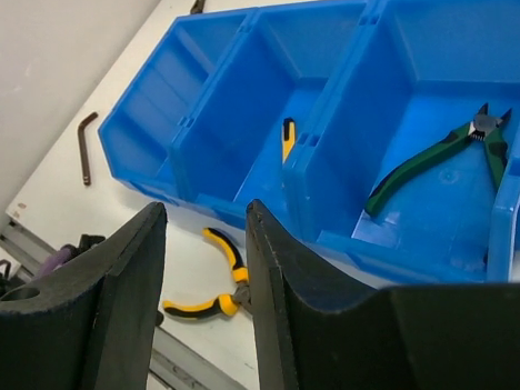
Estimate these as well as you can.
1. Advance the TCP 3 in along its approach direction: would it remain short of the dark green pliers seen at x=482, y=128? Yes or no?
Yes
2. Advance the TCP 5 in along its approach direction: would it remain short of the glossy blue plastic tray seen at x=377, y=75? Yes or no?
Yes
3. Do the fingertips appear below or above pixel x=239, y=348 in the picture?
Above
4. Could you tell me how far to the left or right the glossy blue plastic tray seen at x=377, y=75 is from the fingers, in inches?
Right 6.0 in
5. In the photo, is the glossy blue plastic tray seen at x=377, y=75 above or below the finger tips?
Above
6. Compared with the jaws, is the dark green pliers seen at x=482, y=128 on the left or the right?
Right
